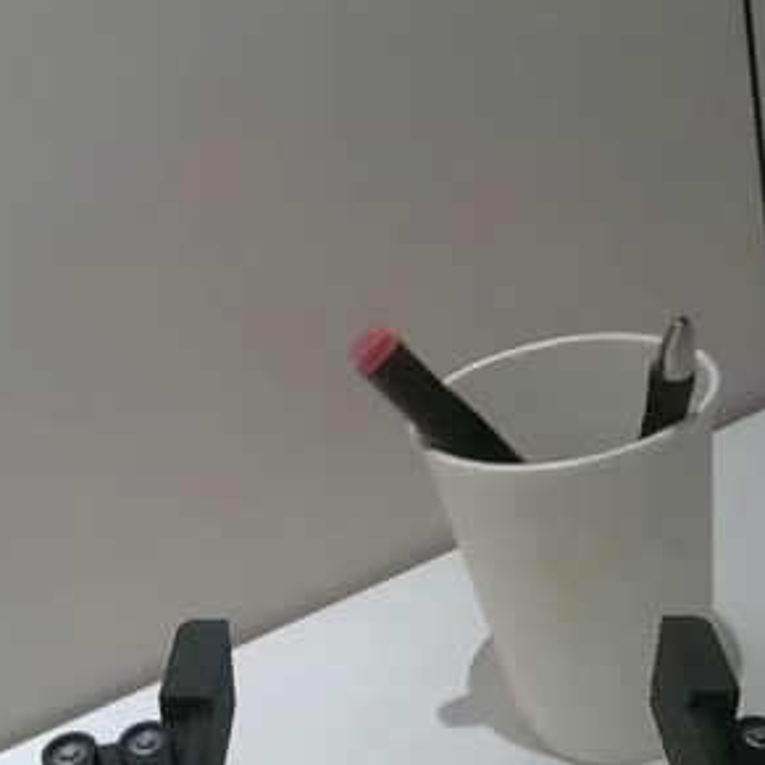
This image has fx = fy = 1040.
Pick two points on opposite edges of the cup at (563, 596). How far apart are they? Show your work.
Real size ≈ 12.6 cm
Endpoints: (558, 752), (573, 337)
Apparent size = √((573 - 558)² + (752 - 337)²) = 415 px
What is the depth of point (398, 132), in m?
0.394
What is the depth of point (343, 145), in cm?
38.6
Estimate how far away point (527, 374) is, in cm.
32.3
